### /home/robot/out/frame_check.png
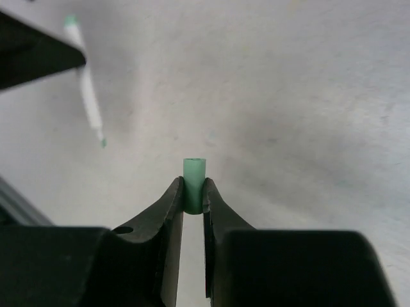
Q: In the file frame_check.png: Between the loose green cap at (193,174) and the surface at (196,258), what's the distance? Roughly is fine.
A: 151 mm
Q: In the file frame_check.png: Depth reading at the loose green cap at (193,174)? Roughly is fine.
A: 139 mm
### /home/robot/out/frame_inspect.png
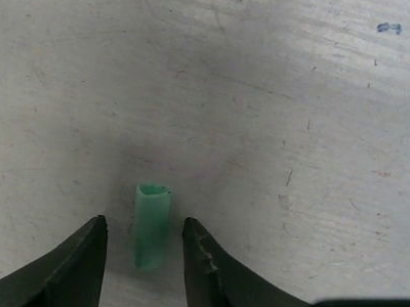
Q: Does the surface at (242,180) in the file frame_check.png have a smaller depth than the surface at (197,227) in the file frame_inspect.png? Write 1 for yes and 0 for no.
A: 0
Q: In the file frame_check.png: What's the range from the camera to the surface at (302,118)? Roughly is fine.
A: 197 mm
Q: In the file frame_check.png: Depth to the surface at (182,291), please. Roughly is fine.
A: 268 mm
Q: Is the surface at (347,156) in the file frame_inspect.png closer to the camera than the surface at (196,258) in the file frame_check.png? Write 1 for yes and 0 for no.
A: 1
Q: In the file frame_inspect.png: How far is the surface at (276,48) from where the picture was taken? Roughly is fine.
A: 132 mm
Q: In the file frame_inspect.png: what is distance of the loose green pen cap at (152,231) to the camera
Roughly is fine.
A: 143 mm
